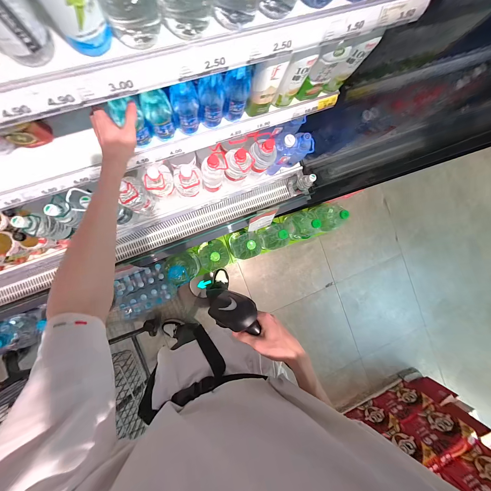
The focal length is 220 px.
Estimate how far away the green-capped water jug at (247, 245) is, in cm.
121.9
